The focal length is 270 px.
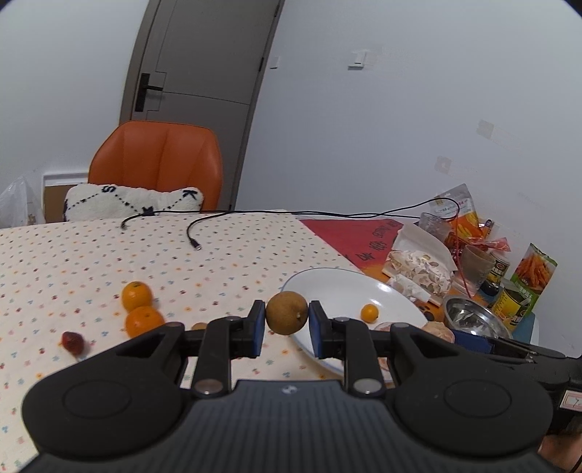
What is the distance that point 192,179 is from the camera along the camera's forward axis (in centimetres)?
84.9

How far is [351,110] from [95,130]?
141.6 cm

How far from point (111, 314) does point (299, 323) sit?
241 millimetres

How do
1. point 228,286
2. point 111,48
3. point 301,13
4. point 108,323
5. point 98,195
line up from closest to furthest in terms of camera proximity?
point 108,323, point 228,286, point 98,195, point 111,48, point 301,13

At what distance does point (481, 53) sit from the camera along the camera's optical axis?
1.882ft

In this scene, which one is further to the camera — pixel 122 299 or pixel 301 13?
pixel 301 13

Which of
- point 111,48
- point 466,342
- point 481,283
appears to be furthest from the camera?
point 111,48

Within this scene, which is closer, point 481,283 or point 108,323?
point 108,323

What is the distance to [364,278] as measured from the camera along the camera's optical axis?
40.5 centimetres

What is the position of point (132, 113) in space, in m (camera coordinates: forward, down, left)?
(1.269, -0.764, 0.926)

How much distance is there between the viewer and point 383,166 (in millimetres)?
993

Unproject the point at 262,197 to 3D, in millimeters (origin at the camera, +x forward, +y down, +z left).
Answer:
(1696, -290, 170)

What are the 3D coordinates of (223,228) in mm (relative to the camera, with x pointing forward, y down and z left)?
(530, -29, 131)

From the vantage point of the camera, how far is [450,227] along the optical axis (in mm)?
538

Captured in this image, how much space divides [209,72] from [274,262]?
5.040 feet

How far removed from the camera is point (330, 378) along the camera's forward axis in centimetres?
26.3

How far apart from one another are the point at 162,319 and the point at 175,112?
62.37 inches

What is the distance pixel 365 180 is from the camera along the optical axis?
1068 mm

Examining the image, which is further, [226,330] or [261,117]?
[261,117]

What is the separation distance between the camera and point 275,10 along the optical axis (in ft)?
4.51

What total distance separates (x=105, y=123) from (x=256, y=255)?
1.45 metres

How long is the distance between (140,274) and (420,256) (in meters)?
0.48

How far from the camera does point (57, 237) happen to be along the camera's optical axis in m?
0.34
